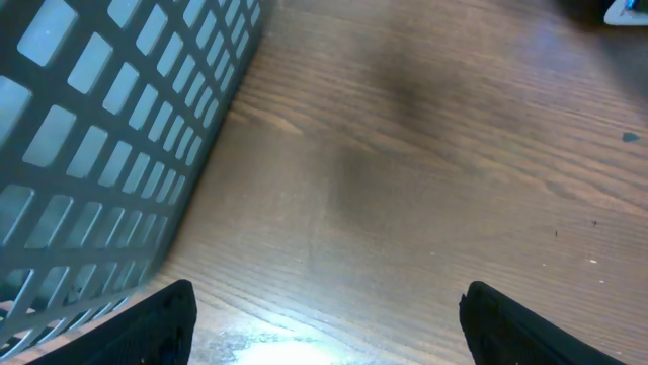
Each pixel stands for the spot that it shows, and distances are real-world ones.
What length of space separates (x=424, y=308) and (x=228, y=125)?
26.0 cm

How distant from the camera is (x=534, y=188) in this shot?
313 millimetres

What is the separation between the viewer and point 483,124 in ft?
1.080

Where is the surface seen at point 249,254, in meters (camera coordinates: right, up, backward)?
(-0.072, -0.067, -0.310)

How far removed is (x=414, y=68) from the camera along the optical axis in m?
0.347

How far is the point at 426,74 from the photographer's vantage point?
0.344m

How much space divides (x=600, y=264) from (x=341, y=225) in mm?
237

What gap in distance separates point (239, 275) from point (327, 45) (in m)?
0.255

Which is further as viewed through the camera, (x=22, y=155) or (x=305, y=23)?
(x=305, y=23)

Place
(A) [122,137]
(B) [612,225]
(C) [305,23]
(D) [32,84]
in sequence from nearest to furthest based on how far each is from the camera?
1. (D) [32,84]
2. (A) [122,137]
3. (B) [612,225]
4. (C) [305,23]

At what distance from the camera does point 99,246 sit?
0.195 meters

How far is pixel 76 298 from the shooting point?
0.630 ft

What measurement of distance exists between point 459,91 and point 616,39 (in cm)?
18.0

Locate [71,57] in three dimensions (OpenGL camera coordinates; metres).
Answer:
(-0.104, 0.051, -0.133)

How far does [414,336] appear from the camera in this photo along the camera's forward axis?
0.288 m

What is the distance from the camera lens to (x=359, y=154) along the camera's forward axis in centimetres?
32.7

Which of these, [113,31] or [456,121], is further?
[456,121]

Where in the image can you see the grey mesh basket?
(101,152)
